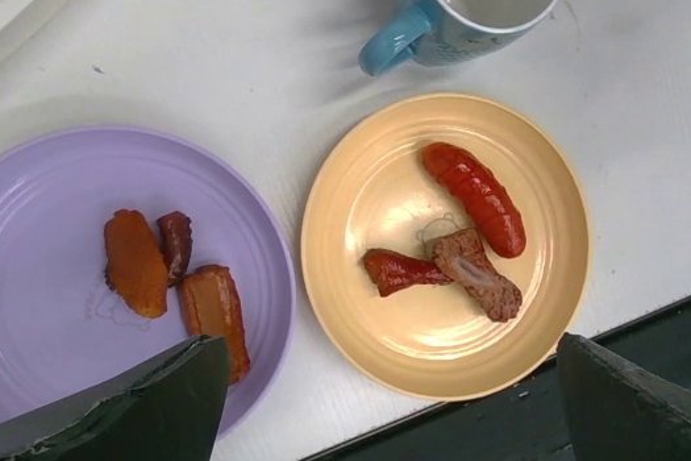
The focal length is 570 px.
Question: The purple plate at (15,283): how far in front of the fingers, along the direction the hand points? Measure in cm. Tell me briefly.
Answer: 12.3 centimetres or so.

Question: In which direction and by how much should the end effector translate sideways to align with the purple plate at (15,283)? Measure in cm. Tell me briefly.
Answer: My estimate is 22.0 centimetres left.

